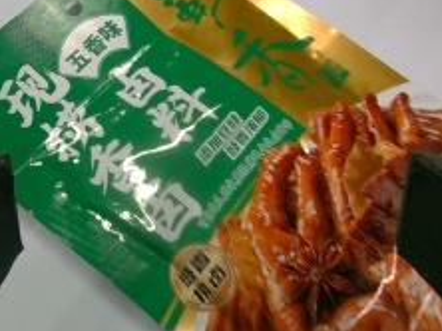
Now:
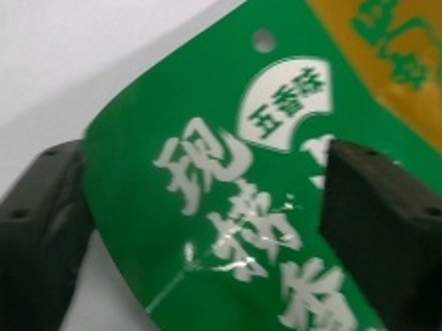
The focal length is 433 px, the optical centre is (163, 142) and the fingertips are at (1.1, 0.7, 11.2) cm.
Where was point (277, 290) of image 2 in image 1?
[88, 163]
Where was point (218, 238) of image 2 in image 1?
[48, 138]
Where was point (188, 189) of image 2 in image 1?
[23, 111]
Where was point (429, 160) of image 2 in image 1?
[201, 66]
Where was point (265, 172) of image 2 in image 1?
[81, 93]
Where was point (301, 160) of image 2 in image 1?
[107, 82]
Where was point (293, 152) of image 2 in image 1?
[101, 77]
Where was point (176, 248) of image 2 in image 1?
[19, 148]
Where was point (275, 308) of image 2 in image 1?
[88, 174]
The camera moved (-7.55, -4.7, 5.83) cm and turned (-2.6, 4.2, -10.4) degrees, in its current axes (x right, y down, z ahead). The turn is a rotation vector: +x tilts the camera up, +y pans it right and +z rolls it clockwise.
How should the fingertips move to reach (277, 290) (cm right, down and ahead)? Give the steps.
Match in image 1: (88, 163)
Lens distortion: small
Corrected for the turn = (88, 163) rotated by (2.6, -4.2, 10.4) degrees = (54, 127)
Shift in x = 54 - 277 = -223 px
Pixels from centre = 54 - 163 = -109 px
Depth = (focal length * move right - pixels from centre * move ahead) / shift = (433 * (-7.55) - (-109) * 5.83) / (-223) = (-3269.15 - (-635.47)) / (-223) = -2633.68 / (-223) = 11.8 cm
Right of the camera = (x - centre x) * depth / focal length = (277 - 163) * 11.8 / 433 = 3.1 cm
Down from the camera = (y - centre y) * depth / focal length = (290 - 142) * 11.8 / 433 = 4.0 cm
Offset = (right, down, depth) - fingertips = (3.1, 4.0, 11.8) - (1.1, 0.7, 11.2) = (2.0, 3.3, 0.6) cm
Would the fingertips close on that exact spot? no
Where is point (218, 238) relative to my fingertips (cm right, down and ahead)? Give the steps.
Match in image 1: (48, 138)
Lens distortion: small
Corrected for the turn = (48, 138) rotated by (2.6, -4.2, 10.4) degrees = (18, 94)
Shift in x = 18 - 218 = -200 px
Pixels from centre = 18 - 163 = -145 px
Depth = (focal length * move right - pixels from centre * move ahead) / shift = (433 * (-7.55) - (-145) * 5.83) / (-200) = (-3269.15 - (-845.35)) / (-200) = -2423.8 / (-200) = 12.1 cm
Right of the camera = (x - centre x) * depth / focal length = (218 - 163) * 12.1 / 433 = 1.5 cm
Down from the camera = (y - centre y) * depth / focal length = (238 - 142) * 12.1 / 433 = 2.7 cm
Offset = (right, down, depth) - fingertips = (1.5, 2.7, 12.1) - (1.1, 0.7, 11.2) = (0.4, 2.0, 0.9) cm
Would the fingertips close on that exact spot? no
